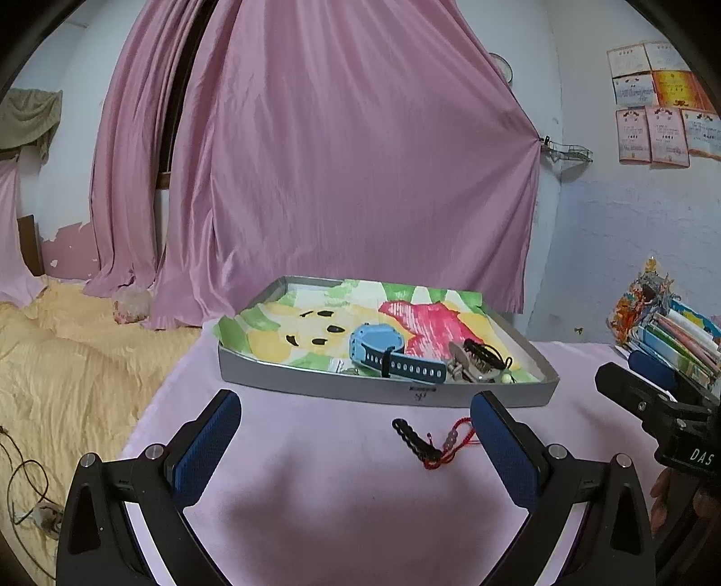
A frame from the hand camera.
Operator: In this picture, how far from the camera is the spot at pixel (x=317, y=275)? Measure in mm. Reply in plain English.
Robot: Approximately 1022 millimetres.
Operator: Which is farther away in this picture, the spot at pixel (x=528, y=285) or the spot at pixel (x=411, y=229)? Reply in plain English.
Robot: Probably the spot at pixel (x=528, y=285).
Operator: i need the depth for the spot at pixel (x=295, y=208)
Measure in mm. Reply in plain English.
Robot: 939 millimetres or so.
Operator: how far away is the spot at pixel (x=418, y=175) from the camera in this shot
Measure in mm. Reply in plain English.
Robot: Roughly 970 millimetres from the viewpoint.
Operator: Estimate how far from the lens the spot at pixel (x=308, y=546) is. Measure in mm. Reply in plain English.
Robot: I'd estimate 112 millimetres.
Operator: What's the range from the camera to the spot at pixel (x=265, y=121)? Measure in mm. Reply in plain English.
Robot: Around 803 millimetres.
